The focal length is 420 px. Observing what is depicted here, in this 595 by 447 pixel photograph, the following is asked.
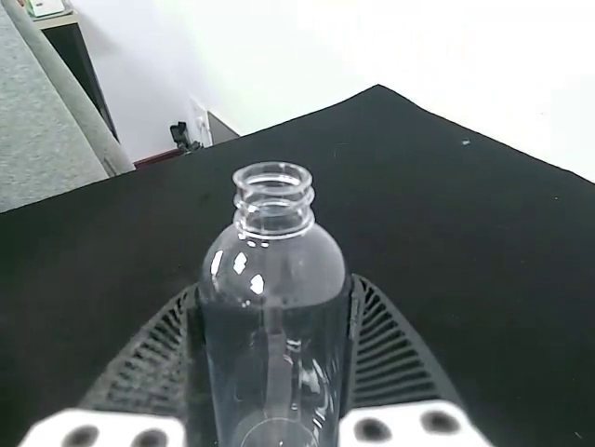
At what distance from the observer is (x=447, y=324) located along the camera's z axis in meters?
0.27

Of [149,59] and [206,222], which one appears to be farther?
[149,59]

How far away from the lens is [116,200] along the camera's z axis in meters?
0.42

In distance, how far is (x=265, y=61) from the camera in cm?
77.3

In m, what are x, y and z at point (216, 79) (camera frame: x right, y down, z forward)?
(-0.182, -0.331, 1.010)

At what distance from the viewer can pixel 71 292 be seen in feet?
1.09

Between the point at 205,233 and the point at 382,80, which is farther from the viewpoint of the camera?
the point at 382,80

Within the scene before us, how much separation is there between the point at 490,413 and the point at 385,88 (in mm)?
396

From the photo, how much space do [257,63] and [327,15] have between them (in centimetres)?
25.1

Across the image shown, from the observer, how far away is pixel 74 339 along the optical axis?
0.981 ft

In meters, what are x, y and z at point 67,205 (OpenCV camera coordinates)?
(-0.225, -0.013, 0.424)

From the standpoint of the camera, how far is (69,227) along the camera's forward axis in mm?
396

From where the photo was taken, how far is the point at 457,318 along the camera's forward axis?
272 millimetres

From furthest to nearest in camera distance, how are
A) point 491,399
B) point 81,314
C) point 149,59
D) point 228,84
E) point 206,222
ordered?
point 149,59
point 228,84
point 206,222
point 81,314
point 491,399

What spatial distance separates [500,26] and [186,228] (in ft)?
1.09

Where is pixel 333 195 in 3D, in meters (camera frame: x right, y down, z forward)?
(0.037, -0.021, 0.379)

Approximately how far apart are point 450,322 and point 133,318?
0.22 m

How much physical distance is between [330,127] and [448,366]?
29.4 centimetres

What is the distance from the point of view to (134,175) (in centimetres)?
44.7

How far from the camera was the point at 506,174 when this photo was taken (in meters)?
0.37

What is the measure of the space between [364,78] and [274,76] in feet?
0.84

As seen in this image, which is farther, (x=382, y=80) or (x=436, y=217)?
(x=382, y=80)

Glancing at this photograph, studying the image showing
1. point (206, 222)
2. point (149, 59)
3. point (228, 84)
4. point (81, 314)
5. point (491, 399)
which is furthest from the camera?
point (149, 59)
